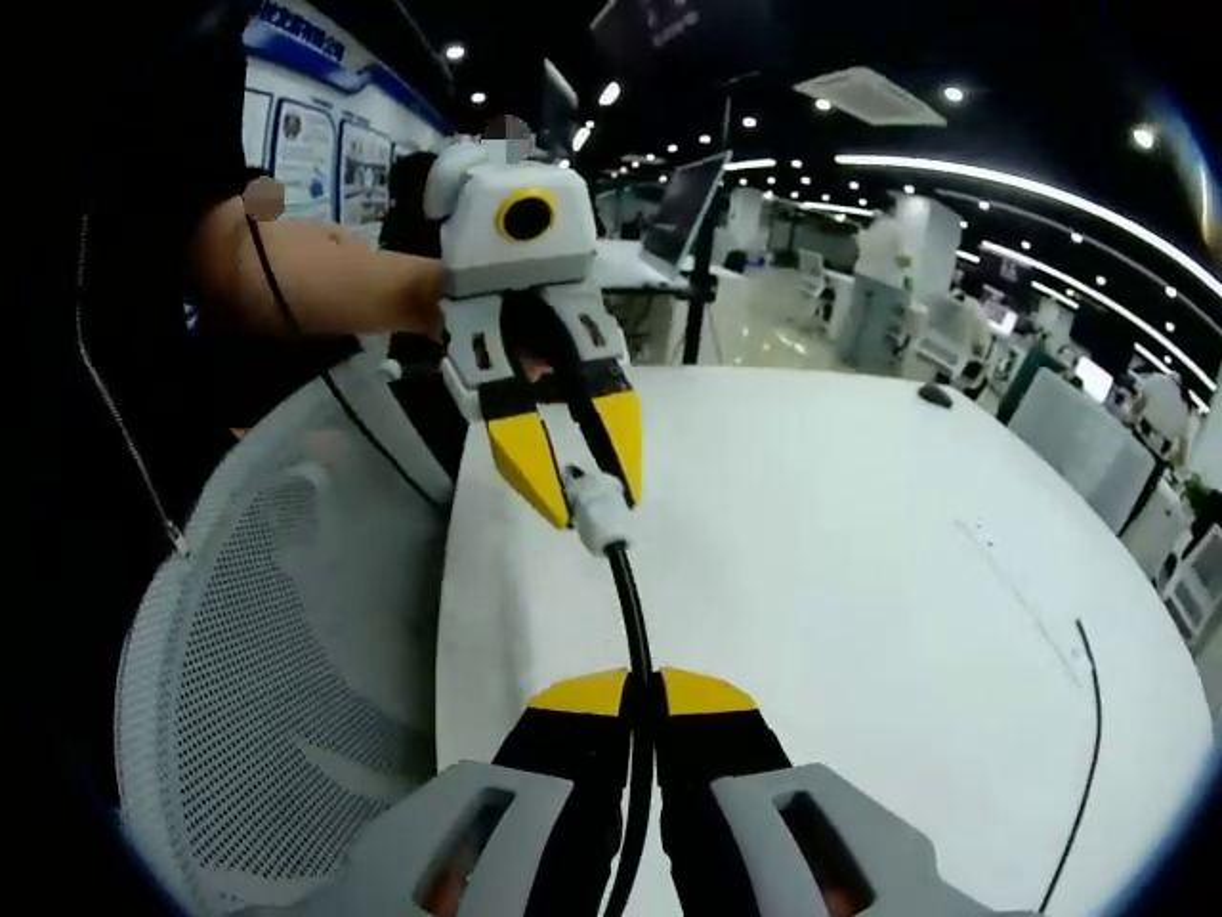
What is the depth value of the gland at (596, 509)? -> 144 millimeters or so.
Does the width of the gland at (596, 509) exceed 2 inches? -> No
